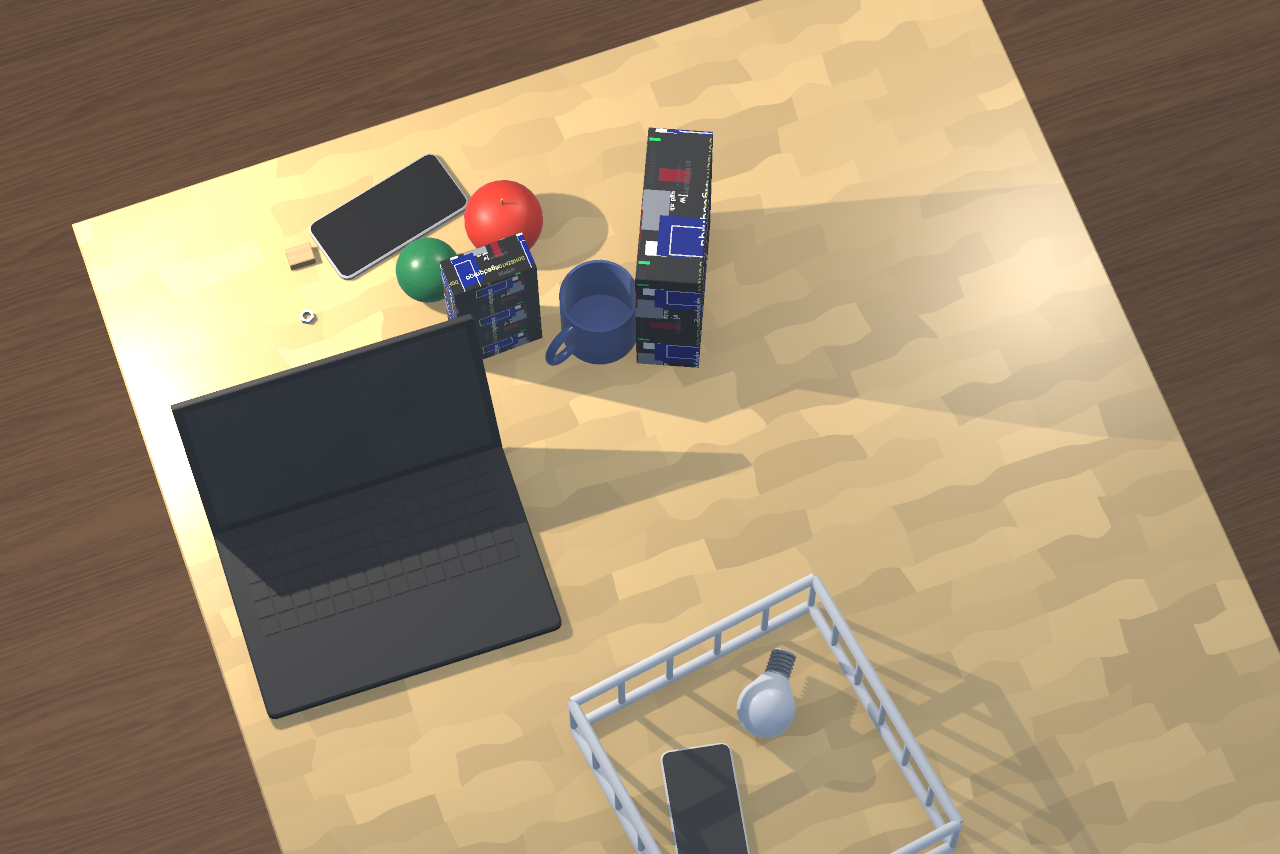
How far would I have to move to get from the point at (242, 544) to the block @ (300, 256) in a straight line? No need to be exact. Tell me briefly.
~0.3m

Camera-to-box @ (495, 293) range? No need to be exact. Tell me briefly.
About 3.3m from the camera.

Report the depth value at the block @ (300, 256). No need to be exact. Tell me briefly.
It's about 3.5m away.

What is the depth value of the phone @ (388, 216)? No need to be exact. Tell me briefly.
Looks like 3.5m.

